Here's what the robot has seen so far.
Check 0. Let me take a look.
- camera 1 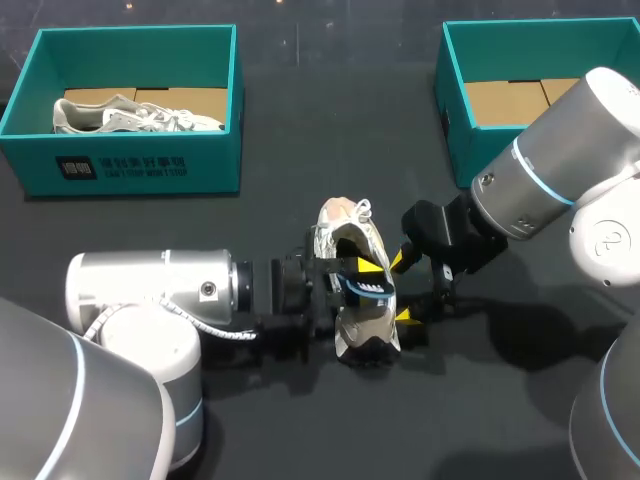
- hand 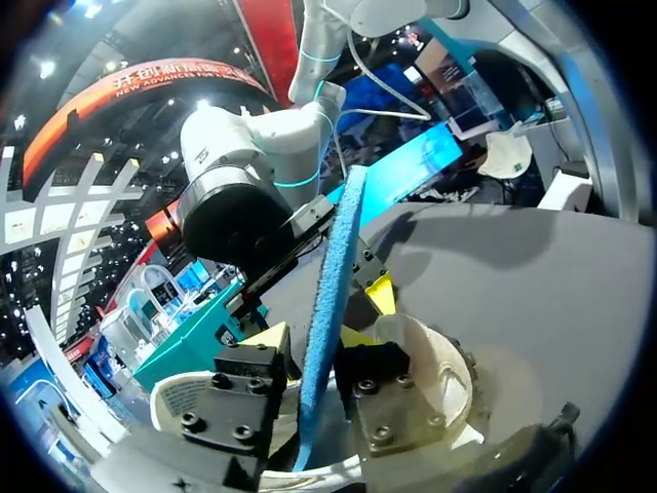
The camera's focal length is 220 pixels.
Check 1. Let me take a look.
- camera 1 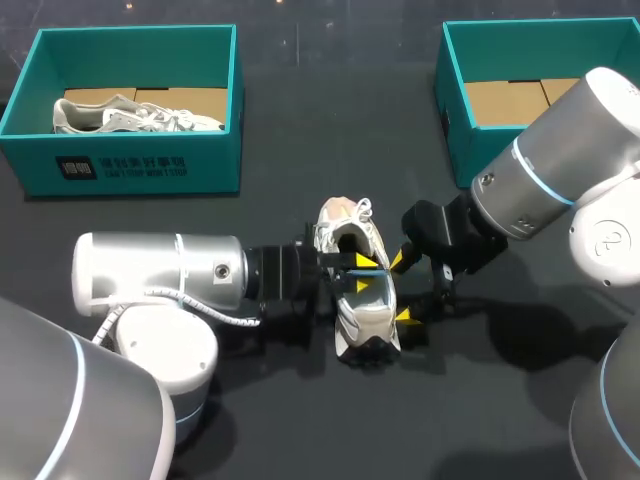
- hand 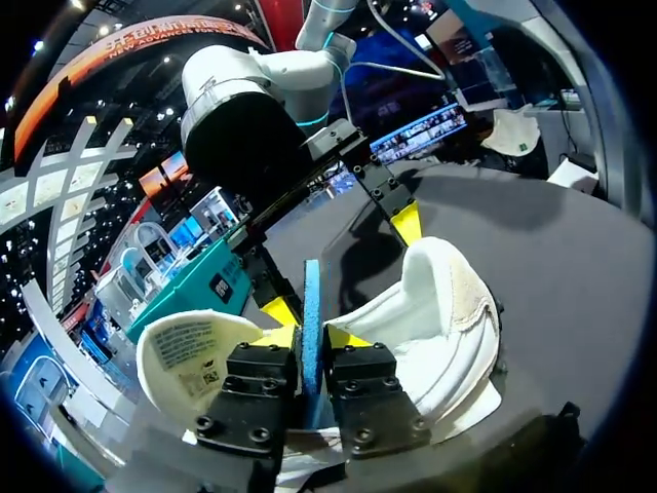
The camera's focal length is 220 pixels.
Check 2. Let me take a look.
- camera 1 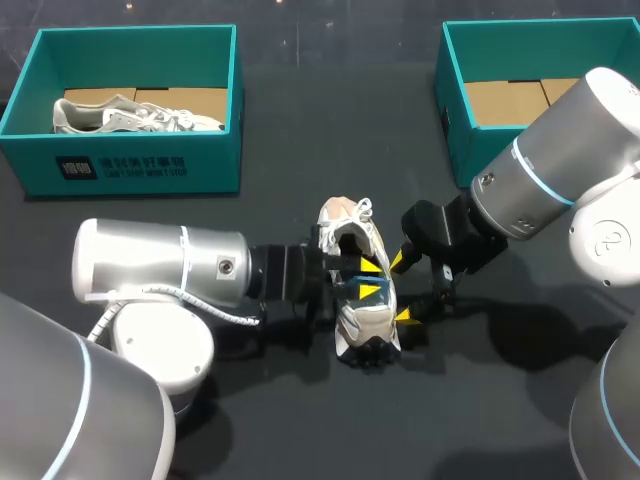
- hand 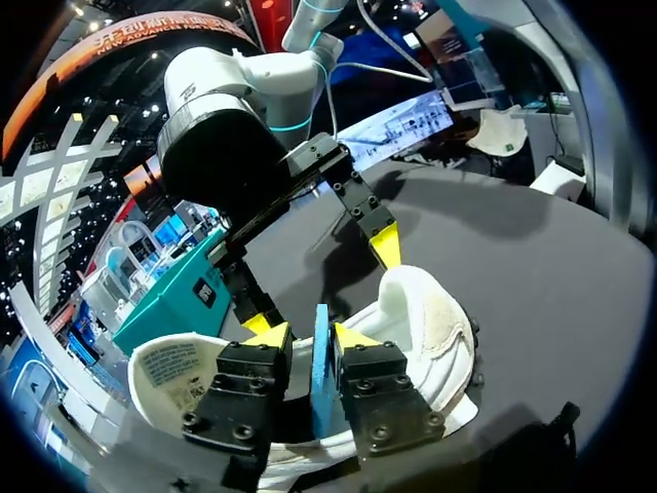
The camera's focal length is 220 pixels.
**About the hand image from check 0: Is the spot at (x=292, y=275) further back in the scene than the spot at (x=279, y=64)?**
no

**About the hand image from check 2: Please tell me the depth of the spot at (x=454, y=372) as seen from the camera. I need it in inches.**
It's roughly 2.9 inches from the lens.

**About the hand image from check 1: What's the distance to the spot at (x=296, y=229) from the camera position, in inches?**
It's about 31.0 inches away.

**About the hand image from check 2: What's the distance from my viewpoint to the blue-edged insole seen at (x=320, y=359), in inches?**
3.7 inches from the camera.

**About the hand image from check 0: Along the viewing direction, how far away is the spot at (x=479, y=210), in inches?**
It's roughly 13.5 inches from the lens.

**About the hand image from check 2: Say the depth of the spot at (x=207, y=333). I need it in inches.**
Looks like 13.7 inches.

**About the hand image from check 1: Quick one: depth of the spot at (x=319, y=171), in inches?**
I'd say 5.8 inches.

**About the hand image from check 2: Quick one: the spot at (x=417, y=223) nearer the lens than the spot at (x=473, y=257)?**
no

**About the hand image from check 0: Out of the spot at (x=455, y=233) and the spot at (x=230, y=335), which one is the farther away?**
It's the spot at (x=230, y=335).

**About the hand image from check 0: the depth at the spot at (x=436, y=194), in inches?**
Close to 114.6 inches.

